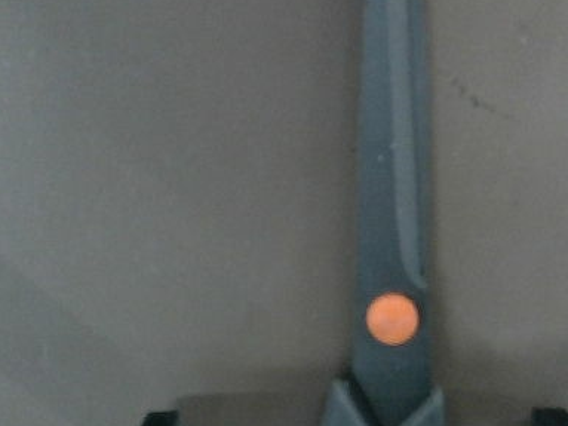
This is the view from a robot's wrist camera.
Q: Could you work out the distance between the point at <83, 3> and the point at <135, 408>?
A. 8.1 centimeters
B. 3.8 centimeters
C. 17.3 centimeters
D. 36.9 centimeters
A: A
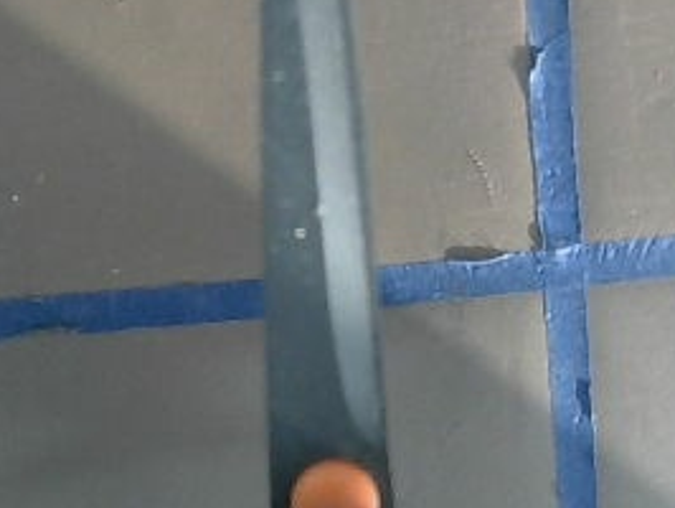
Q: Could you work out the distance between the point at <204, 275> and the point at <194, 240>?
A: 0.9 centimeters.
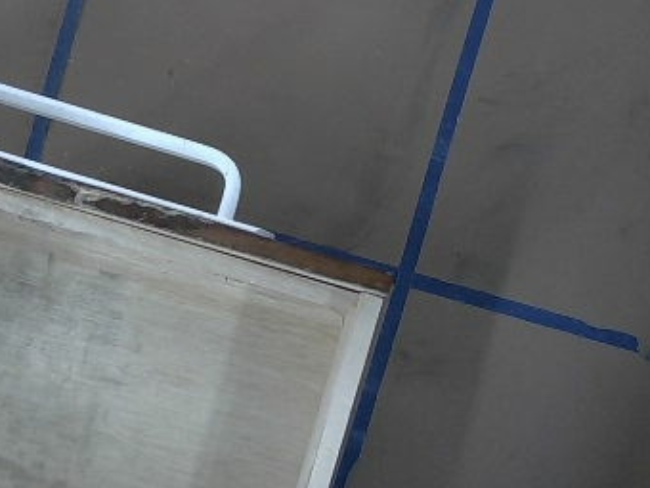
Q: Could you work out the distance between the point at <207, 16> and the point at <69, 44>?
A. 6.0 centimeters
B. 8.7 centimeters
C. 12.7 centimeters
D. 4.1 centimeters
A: B
